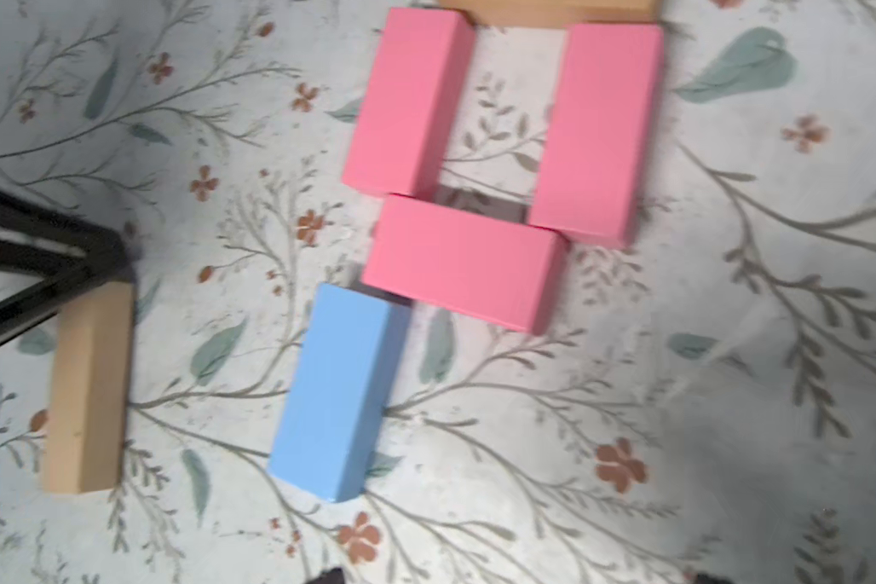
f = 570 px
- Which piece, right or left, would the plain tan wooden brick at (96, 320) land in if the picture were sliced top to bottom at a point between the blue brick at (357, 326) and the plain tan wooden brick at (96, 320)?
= left
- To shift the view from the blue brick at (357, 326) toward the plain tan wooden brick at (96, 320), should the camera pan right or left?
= left
